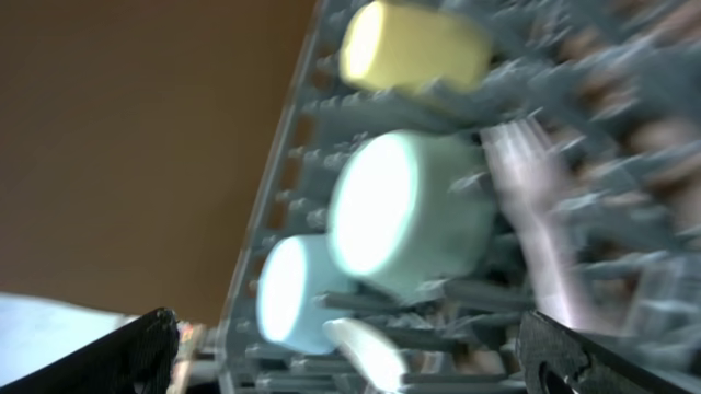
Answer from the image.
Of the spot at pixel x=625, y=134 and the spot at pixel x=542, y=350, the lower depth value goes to the spot at pixel x=542, y=350.
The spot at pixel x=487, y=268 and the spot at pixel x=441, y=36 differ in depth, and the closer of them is the spot at pixel x=487, y=268.
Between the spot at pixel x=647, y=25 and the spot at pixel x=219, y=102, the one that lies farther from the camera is the spot at pixel x=219, y=102.
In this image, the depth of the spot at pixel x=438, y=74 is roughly twenty-five centimetres.
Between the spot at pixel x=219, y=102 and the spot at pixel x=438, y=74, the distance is thirty-seven centimetres.
